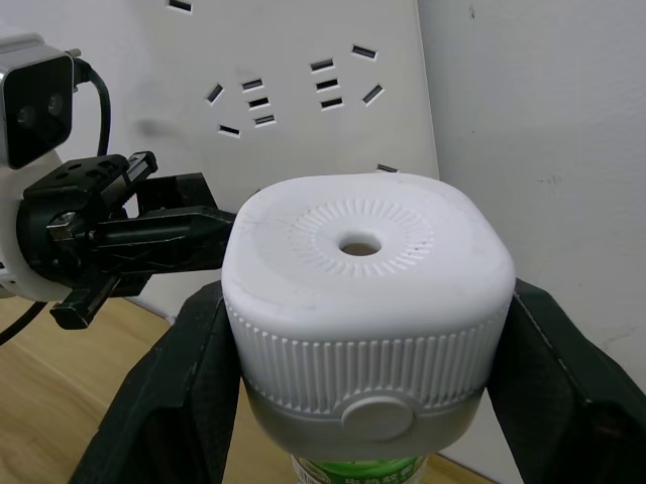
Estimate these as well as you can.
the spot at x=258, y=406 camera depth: 8 cm.
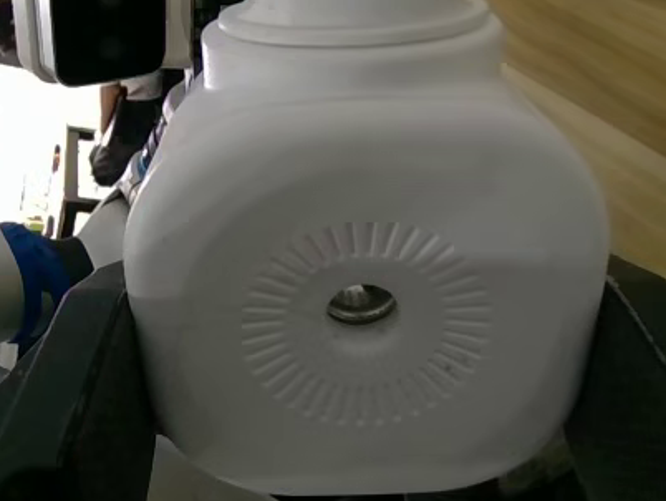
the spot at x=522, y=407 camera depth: 9 cm.
